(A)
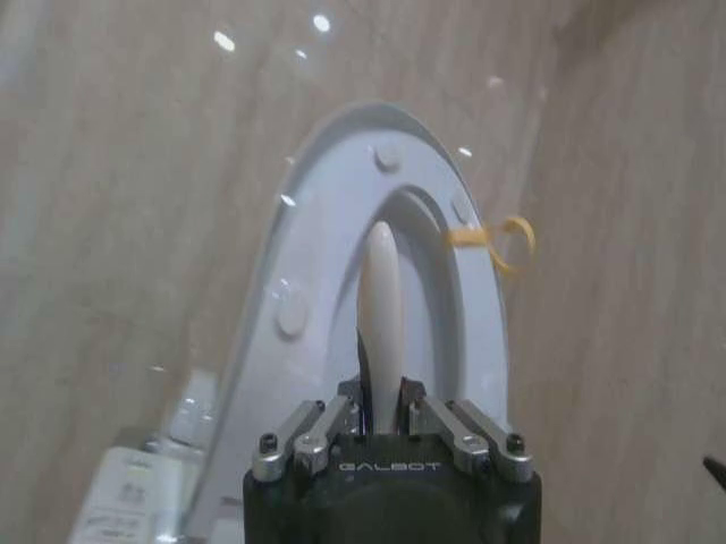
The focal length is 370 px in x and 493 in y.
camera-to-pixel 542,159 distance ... 101.9 cm
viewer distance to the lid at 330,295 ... 42.8 cm
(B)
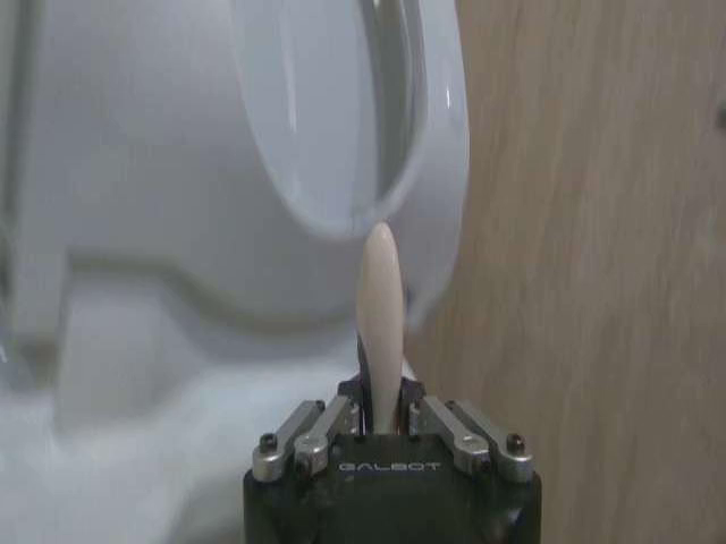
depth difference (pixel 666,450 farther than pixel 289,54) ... 14.6 cm
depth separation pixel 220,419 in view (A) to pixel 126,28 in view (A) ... 25.3 cm
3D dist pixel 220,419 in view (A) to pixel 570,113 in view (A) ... 103.7 cm
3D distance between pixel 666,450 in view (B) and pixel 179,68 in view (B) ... 65.1 cm
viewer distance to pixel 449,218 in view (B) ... 39.4 cm
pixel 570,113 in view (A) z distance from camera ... 98.4 cm
